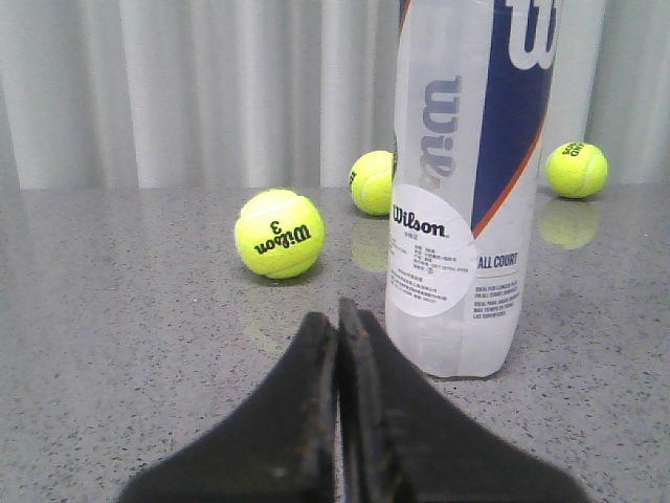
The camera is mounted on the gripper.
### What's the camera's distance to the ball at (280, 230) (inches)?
14.3in.

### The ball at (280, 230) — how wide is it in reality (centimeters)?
6.6cm.

